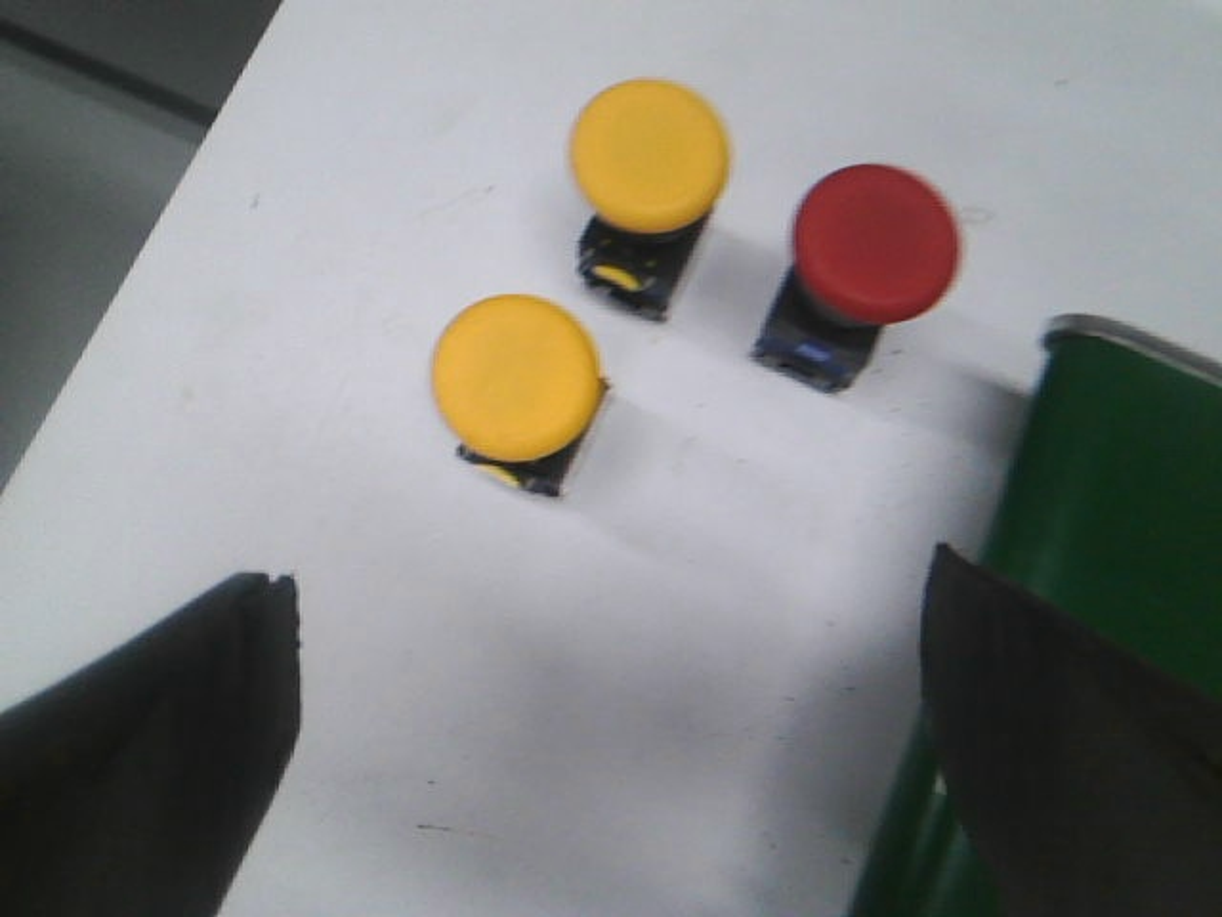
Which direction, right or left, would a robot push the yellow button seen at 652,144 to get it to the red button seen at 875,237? right
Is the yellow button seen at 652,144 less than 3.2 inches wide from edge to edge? Yes
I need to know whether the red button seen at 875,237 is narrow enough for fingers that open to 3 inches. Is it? Yes
